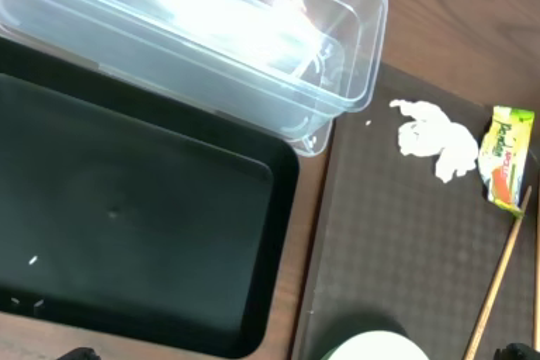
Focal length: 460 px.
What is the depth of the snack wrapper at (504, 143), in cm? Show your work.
Real size ~ 11.6 cm
Edges: (498, 206), (509, 108)
Apparent size = sqrt((509 - 498)**2 + (206 - 108)**2) = 99 px
Distance from the camera = focal length * real size / apparent size = 460 * 11.6 / 99 = 53.9 cm
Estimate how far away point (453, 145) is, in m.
0.502
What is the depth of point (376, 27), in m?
0.387
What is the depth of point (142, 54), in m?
0.350
